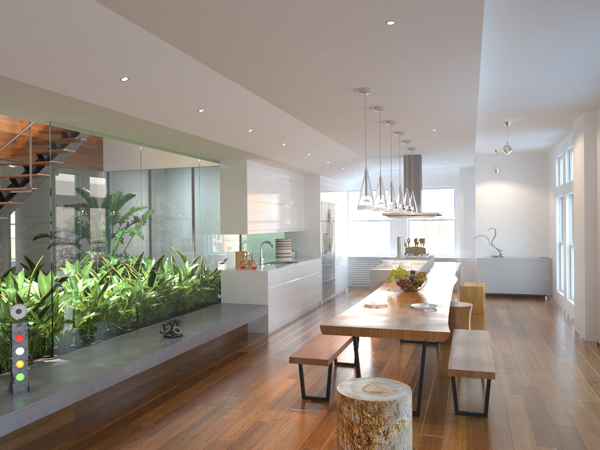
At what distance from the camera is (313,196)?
9124 mm

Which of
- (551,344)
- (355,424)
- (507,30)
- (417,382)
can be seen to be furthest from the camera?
(551,344)

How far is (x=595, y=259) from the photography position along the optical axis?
6114 mm

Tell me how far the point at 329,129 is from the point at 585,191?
10.2 ft

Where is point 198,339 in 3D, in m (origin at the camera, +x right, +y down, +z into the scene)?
(-0.98, 1.10, 4.99)

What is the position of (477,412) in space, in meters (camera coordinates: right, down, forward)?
(1.33, 1.40, 3.89)

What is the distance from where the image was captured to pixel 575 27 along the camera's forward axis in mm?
3440

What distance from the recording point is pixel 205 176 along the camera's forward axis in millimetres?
6580

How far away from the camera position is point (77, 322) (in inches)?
174

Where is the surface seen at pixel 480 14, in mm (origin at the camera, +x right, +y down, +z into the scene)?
(957, -1112, 2750)

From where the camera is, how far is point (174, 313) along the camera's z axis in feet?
19.2

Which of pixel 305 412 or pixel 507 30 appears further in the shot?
pixel 305 412

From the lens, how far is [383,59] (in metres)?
3.49

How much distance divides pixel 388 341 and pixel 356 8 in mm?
4426

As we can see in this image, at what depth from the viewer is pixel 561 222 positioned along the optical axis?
8936 mm

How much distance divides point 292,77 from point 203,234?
3100 mm

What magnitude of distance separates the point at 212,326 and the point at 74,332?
4.59ft

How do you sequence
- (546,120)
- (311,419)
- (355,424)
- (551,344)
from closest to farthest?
(355,424) < (311,419) < (551,344) < (546,120)

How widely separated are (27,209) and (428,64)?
5.69 meters

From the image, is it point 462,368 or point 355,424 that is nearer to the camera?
point 355,424

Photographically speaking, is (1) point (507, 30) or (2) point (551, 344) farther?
(2) point (551, 344)

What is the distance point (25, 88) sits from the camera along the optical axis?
315 cm

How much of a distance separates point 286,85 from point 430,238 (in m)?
7.70
